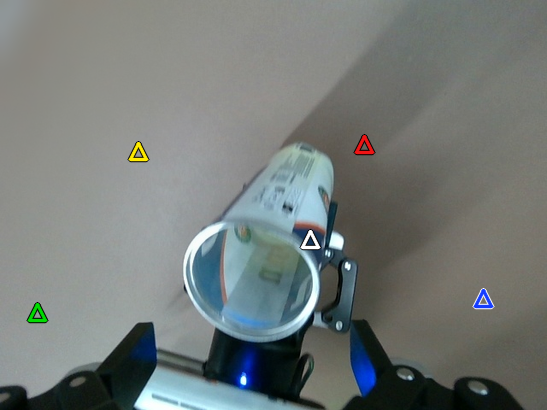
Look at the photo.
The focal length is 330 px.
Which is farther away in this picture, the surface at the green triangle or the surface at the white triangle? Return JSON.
{"result": "surface at the green triangle"}

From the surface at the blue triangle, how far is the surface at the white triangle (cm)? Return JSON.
{"result_cm": 34.1}

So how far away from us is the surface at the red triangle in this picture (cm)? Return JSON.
{"result_cm": 34.0}

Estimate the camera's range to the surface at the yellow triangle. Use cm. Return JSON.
{"result_cm": 37.5}

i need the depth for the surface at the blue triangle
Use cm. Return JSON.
{"result_cm": 40.1}

